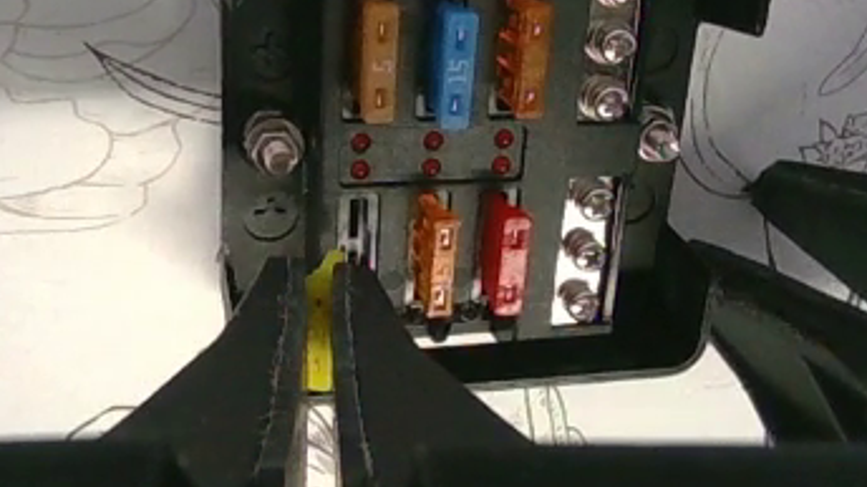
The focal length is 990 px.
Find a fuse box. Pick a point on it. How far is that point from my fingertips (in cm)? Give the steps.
Where the fingertips would meet: at (292, 281), depth ≈ 15.0 cm
Fuse box: at (459, 69), depth ≈ 15.5 cm
Forward = object depth - fingertip depth = 15.5 - 15.0 = 0.5 cm
Right of the fingertips ≈ 2.6 cm
Down from the fingertips ≈ -3.2 cm
Distance = √(forward² + right² + down²) = √(0.5² + 2.6² + (-3.2)²) = 4.2 cm
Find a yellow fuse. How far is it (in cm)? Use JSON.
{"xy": [379, 13], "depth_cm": 15.1}
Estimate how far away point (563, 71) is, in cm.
16.6
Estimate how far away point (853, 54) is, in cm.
20.5
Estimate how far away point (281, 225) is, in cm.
17.6
